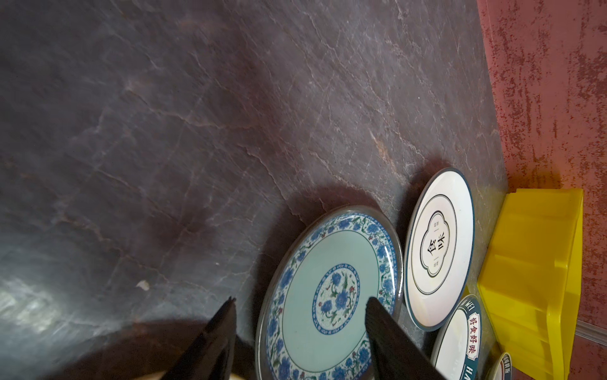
Q1. Euclidean distance, fingertips → the pale plate located at (439, 244)? Roughly is fine. Write numbers in words.
A1. Twenty-six centimetres

Q2. where's the teal-banded plate located at (454, 359) from the tool tip, lateral vertical and depth
Roughly is fine. Write numbers in words.
A2. Right twenty-four centimetres; down twenty-nine centimetres; forward twelve centimetres

